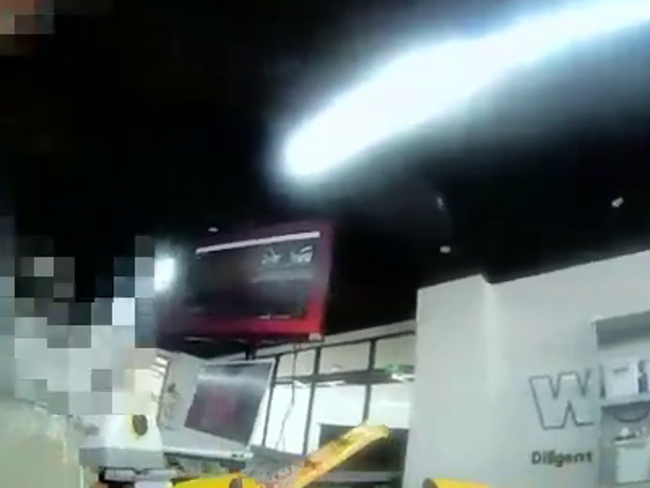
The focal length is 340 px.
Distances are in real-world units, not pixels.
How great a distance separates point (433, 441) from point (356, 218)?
2.04 m

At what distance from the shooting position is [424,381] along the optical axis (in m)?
2.89

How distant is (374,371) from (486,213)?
2.46 meters

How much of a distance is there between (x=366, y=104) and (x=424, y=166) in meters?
0.76

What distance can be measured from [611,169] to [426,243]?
1824mm

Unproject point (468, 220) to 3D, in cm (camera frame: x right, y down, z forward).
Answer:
(121.7, -23.8, 280.2)

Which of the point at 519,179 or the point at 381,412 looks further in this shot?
the point at 381,412

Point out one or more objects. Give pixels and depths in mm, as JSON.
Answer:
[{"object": "lettered wall", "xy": [593, 381], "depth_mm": 1795}, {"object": "wall monitor", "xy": [260, 280], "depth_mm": 956}]

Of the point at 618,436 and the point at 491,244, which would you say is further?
the point at 491,244

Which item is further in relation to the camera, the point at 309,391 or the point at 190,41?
the point at 309,391

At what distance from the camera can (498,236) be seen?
286.6 cm

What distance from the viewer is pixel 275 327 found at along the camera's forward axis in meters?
0.86

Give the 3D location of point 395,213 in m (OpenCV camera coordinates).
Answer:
(0.586, -0.262, 2.879)

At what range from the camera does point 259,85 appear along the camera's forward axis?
77.08 inches

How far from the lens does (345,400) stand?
4130 millimetres

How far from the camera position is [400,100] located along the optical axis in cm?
188.9

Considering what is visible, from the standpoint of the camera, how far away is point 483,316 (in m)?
2.86

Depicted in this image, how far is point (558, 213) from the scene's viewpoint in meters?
2.49
